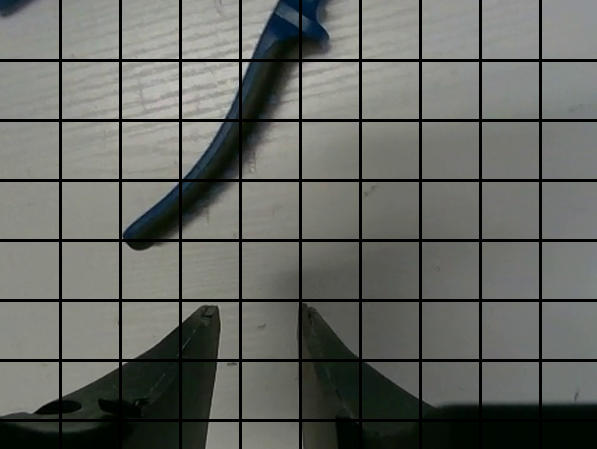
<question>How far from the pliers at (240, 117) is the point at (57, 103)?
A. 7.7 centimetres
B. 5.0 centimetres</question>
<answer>A</answer>
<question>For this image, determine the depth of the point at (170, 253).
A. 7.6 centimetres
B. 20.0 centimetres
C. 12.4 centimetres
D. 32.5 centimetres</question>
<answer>B</answer>
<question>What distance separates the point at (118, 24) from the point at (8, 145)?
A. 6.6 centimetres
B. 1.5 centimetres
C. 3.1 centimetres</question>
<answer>A</answer>
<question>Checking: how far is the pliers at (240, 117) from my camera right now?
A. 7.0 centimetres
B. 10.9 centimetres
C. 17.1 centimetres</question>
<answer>C</answer>
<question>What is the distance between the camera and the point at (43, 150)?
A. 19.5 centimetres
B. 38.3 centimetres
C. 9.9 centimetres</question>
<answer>A</answer>
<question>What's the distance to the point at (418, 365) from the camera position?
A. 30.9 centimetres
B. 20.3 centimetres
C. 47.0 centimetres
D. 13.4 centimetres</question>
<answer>B</answer>
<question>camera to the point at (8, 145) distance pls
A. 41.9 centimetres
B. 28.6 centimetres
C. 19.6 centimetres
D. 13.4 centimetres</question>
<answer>C</answer>
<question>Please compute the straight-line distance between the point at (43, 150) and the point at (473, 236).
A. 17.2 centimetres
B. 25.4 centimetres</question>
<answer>A</answer>
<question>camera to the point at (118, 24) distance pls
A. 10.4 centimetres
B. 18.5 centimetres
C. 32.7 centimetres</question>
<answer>B</answer>
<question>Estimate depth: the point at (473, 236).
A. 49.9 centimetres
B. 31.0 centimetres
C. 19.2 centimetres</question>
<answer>C</answer>
